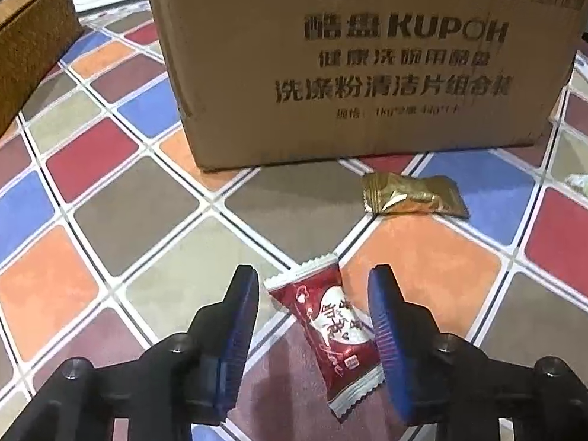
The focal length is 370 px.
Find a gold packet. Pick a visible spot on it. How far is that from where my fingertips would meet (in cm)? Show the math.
Where the fingertips would meet: pixel (311, 277), depth ≈ 13.1 cm
Gold packet: pixel (412, 195), depth ≈ 18.5 cm
Forward = object depth − fingertip depth = 18.5 − 13.1 = 5.4 cm
Right of the fingertips ≈ 5.3 cm
Down from the fingertips ≈ -2.8 cm
Distance = √(forward² + right² + down²) = √(5.4² + 5.3² + (-2.8)²) = 8.1 cm
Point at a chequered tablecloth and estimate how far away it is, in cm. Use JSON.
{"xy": [39, 290], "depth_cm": 15.8}
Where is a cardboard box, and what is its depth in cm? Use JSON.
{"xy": [365, 29], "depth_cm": 15.1}
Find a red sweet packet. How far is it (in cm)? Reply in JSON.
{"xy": [338, 331], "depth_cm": 13.2}
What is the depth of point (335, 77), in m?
0.170
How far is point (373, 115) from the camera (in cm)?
19.1
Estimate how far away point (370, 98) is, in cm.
18.1
